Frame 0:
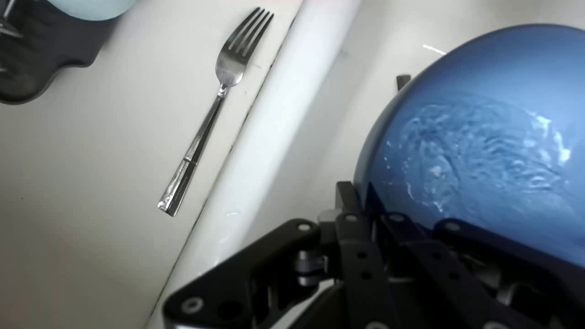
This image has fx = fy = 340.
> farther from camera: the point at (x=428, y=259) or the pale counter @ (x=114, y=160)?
the pale counter @ (x=114, y=160)
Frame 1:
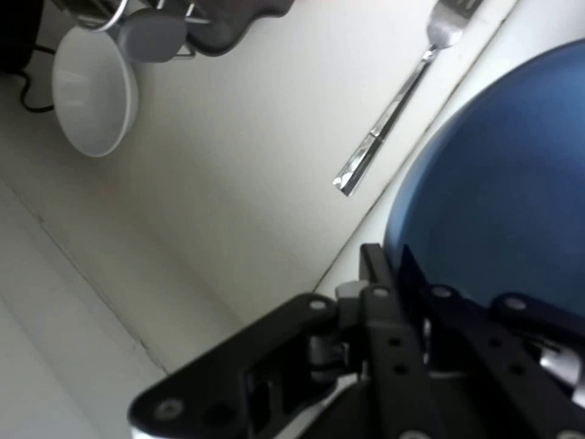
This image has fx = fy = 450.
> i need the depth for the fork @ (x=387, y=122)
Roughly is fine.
34 centimeters
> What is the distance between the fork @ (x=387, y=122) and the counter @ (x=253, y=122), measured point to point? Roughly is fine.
13 centimeters
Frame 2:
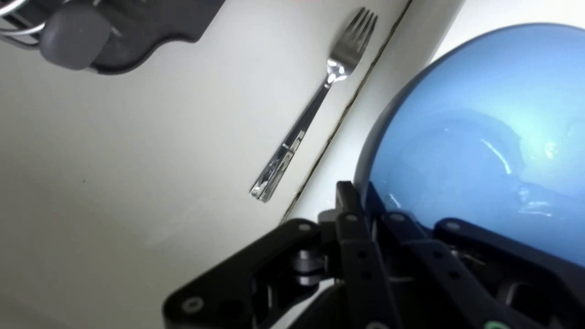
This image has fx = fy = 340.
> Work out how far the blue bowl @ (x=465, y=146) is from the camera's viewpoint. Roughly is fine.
18 centimeters
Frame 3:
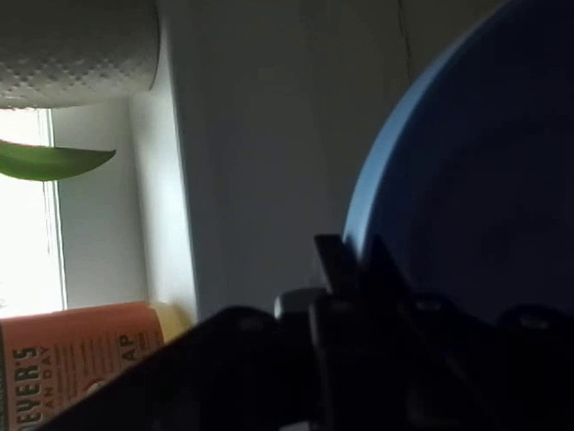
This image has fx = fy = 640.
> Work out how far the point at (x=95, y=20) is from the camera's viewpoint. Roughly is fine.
34 centimeters
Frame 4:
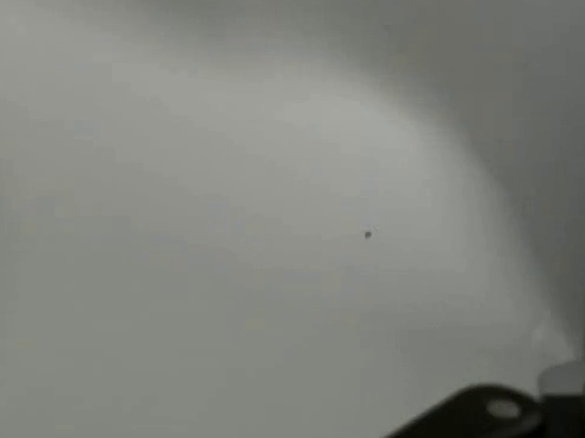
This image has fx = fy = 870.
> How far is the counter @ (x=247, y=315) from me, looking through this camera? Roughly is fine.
23 centimeters
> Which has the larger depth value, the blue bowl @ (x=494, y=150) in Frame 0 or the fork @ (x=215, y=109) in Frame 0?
the fork
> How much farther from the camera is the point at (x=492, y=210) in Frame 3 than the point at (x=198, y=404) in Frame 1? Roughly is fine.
10 centimeters
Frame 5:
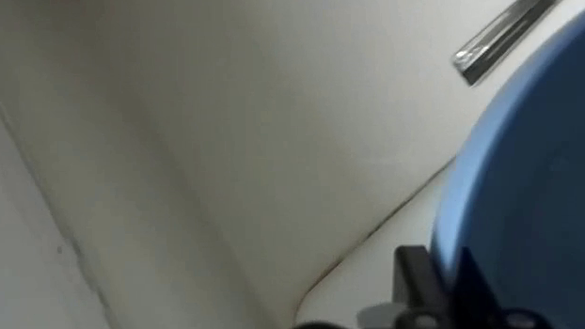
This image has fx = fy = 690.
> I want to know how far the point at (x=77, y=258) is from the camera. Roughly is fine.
37 centimeters
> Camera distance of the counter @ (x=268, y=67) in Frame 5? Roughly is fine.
42 centimeters
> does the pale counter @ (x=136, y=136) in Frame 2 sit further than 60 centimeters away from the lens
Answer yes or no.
no
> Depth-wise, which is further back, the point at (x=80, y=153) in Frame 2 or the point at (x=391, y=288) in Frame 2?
the point at (x=80, y=153) in Frame 2
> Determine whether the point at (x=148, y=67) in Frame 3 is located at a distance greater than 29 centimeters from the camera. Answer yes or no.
yes
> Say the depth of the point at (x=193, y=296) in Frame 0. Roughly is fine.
9 centimeters
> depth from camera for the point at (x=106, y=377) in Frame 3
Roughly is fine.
32 centimeters
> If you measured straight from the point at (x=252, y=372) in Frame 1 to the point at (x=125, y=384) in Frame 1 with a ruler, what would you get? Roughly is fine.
32 centimeters
